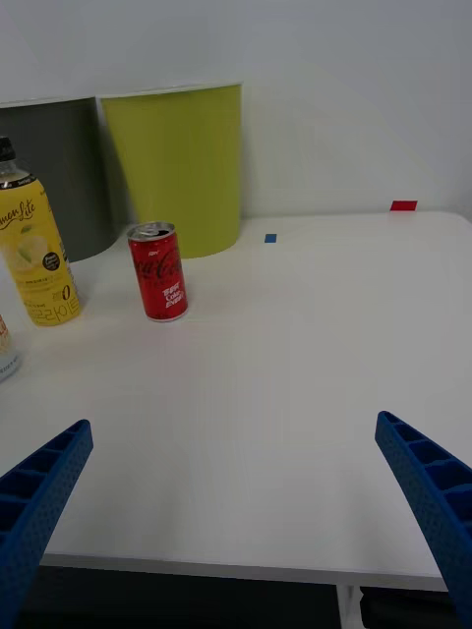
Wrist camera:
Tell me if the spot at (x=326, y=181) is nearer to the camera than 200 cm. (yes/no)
Yes.
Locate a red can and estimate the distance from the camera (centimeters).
(x=158, y=272), 41.4 cm
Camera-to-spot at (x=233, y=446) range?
Close to 29.8 cm.
